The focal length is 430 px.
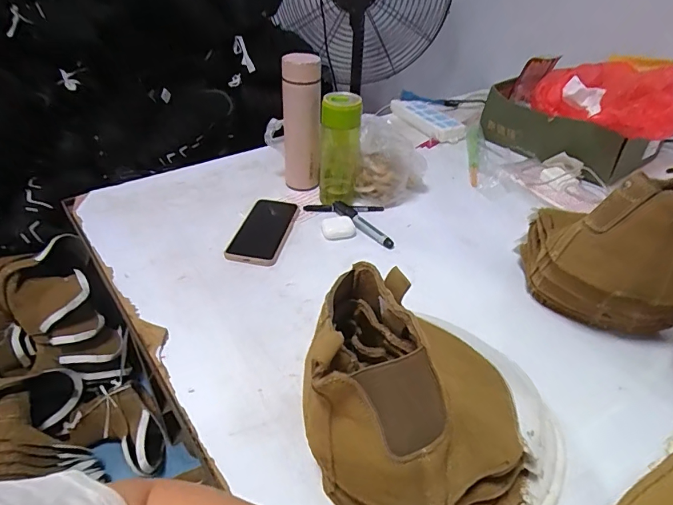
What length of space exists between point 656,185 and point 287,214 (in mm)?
516

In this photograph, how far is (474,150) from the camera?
3.285ft

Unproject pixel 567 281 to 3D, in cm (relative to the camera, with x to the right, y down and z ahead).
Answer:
(28.5, 3.6, 53.2)

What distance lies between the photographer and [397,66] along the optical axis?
1486 mm

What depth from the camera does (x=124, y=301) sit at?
0.57 meters

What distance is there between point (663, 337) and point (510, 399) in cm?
31.2

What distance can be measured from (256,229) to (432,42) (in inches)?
41.19

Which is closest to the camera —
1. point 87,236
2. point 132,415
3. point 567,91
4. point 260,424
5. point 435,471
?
point 435,471

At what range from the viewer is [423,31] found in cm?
142.1

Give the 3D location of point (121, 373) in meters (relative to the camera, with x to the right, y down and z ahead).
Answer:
(-0.627, 0.352, 1.256)

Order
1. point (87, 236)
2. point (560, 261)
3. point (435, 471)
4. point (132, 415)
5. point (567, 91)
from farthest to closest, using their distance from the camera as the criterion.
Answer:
point (132, 415)
point (567, 91)
point (87, 236)
point (560, 261)
point (435, 471)

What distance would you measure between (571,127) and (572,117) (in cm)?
4.8

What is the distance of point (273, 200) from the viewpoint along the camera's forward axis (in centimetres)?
79.6

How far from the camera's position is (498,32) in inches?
57.79

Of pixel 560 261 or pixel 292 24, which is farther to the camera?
pixel 292 24

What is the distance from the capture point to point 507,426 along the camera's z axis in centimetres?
35.4

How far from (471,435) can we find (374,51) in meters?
1.41

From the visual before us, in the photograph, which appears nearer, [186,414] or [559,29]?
[186,414]

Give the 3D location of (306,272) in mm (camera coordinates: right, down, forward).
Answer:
(-44, 29, 626)

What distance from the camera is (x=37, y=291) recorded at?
118.2cm

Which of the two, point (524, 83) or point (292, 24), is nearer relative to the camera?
point (524, 83)

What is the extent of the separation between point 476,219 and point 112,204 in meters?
0.65

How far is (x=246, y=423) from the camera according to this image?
0.44 meters
